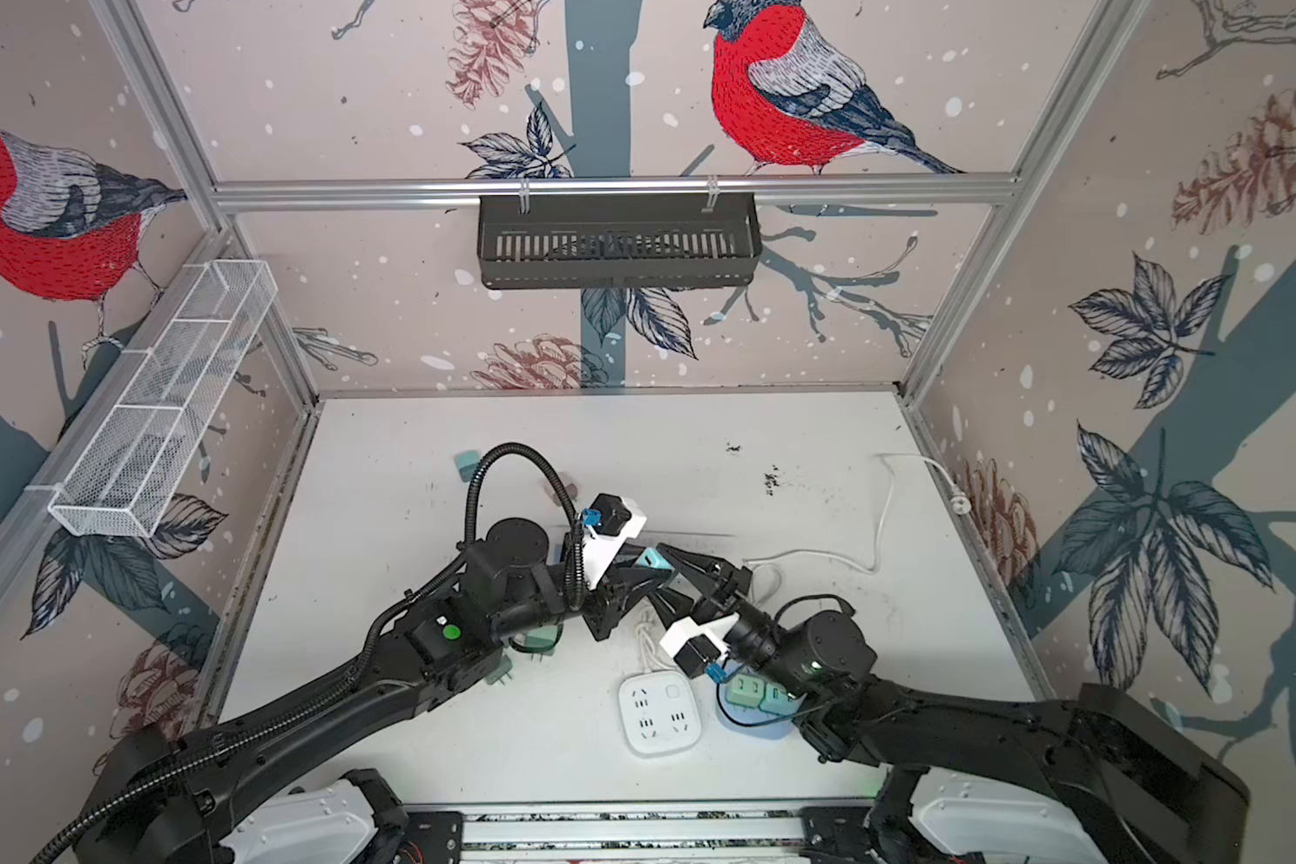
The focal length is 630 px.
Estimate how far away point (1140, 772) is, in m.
0.469
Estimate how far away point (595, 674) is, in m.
0.886
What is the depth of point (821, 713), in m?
0.608
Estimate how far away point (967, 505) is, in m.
1.092
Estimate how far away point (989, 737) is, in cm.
50.4
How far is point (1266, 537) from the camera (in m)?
0.603
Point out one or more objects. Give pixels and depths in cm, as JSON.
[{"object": "black wire basket", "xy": [528, 241], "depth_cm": 95.5}]
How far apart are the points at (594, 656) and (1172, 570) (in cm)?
68.6
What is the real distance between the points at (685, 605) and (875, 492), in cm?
54.4
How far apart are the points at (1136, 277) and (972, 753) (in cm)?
59.6
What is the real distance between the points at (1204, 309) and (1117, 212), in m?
0.184
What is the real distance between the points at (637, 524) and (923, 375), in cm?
88.3
